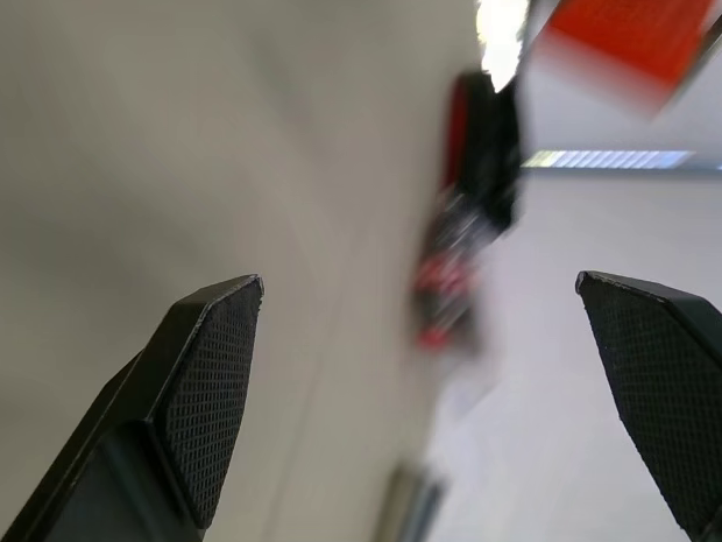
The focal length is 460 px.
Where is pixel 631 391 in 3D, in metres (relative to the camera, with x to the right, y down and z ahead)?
(0.049, 0.022, 0.083)

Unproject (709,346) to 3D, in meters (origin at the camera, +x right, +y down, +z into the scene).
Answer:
(0.049, 0.011, 0.065)

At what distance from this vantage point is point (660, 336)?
0.242ft

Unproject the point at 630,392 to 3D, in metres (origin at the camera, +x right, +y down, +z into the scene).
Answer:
(0.049, 0.022, 0.083)

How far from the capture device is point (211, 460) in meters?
0.070

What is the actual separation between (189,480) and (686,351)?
0.243 feet

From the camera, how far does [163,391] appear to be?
0.061 m

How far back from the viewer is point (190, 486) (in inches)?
2.53

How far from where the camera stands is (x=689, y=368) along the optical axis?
67 mm

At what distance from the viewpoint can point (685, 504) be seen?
0.228ft

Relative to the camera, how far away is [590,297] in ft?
0.328

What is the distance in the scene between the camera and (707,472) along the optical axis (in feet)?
0.215

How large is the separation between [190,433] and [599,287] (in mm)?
82

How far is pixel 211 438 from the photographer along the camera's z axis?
0.071 m

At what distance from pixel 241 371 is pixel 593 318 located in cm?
7.4
